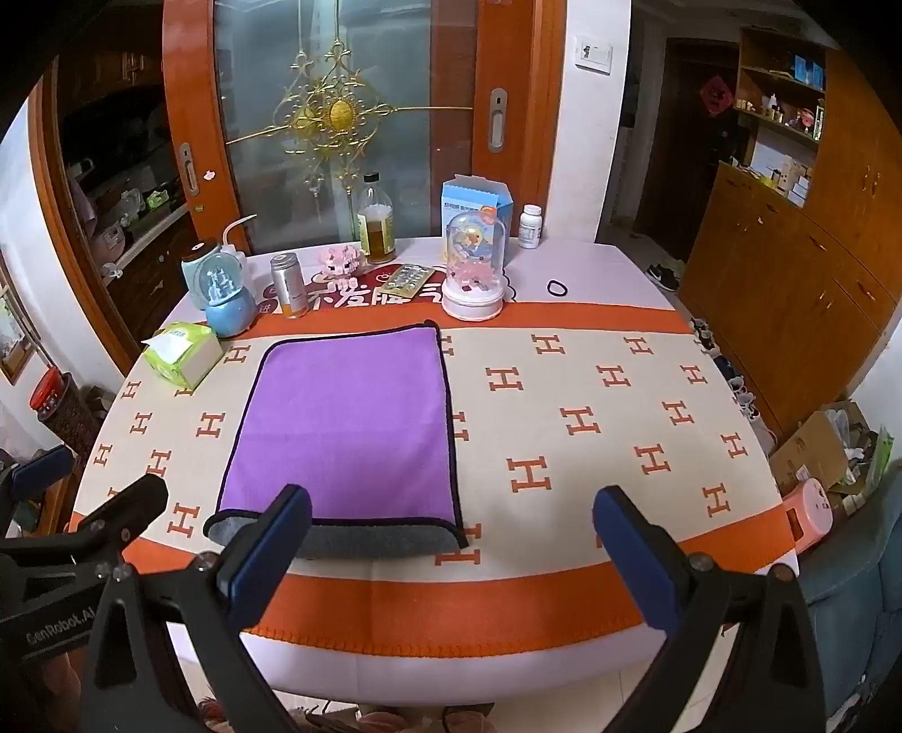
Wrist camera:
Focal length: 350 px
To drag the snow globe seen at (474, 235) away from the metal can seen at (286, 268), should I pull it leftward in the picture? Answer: no
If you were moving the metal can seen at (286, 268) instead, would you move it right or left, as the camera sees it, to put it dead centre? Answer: right
